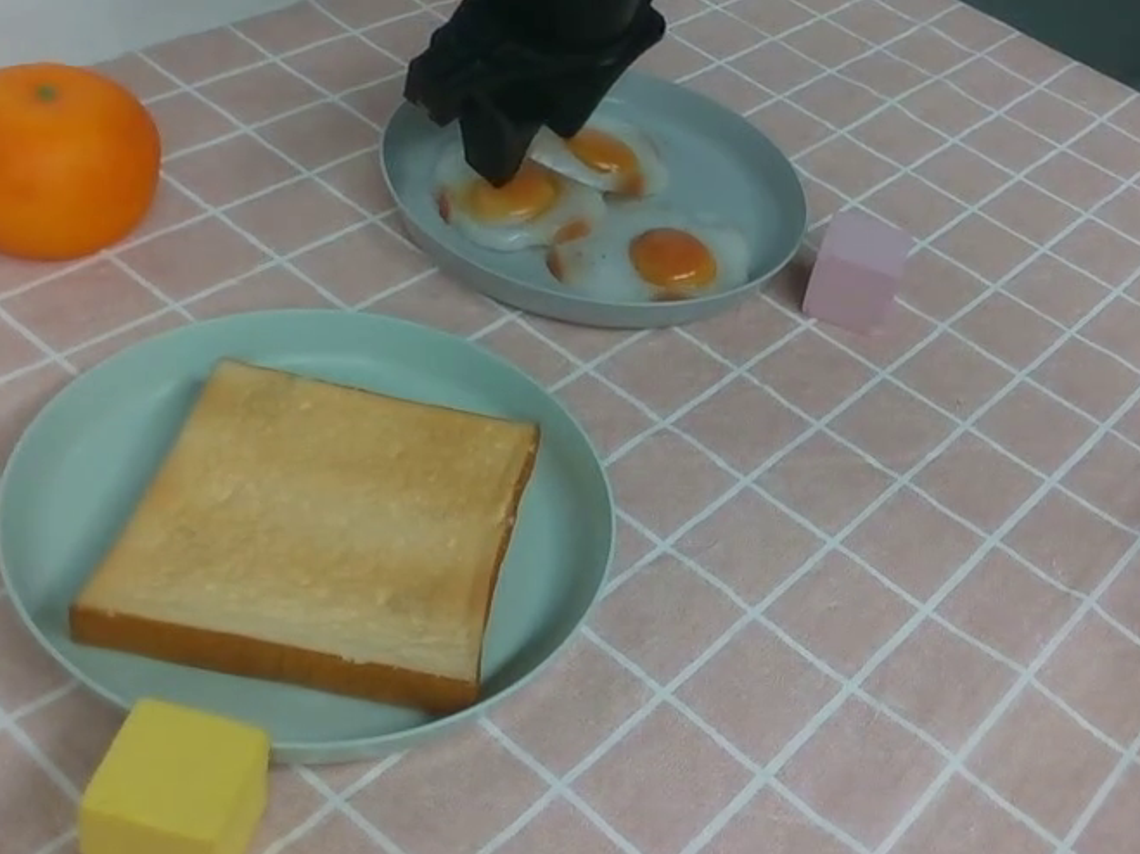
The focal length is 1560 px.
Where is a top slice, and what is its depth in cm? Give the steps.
Location: (308, 552)
Opposite edges: (142, 498), (496, 573)
Span in the image = sqrt((496 - 142)^2 + (573 - 498)^2) = 362 px
Physical span: about 11.2 cm
Distance from the camera = focal length * physical span / span in the image = 1560 * 11.2 / 362 = 48.3 cm
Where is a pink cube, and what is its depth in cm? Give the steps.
Location: (862, 244)
Opposite edges: (840, 325), (875, 220)
Span in the image = sqrt((875 - 840)^2 + (325 - 220)^2) = 111 px
Physical span: about 5.2 cm
Distance from the camera = focal length * physical span / span in the image = 1560 * 5.2 / 111 = 73.1 cm
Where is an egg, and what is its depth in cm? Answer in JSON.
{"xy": [654, 253], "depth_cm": 67.5}
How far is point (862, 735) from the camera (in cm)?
53.2
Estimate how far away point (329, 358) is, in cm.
59.6
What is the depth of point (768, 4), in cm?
93.4
